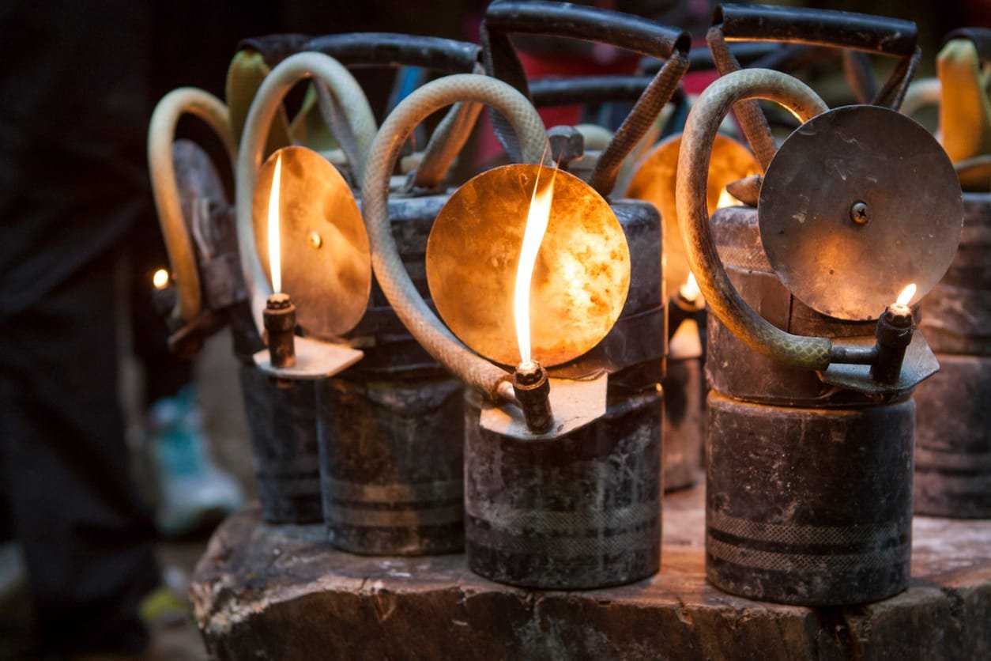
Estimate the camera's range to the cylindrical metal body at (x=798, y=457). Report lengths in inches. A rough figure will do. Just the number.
34
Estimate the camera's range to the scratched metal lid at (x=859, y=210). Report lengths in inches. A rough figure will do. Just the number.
33
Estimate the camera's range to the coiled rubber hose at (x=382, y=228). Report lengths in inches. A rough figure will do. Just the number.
35
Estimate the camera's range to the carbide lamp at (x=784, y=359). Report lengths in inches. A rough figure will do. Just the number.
32
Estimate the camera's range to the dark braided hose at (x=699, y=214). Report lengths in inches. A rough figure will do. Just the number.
32
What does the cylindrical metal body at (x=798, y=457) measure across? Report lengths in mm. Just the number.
97
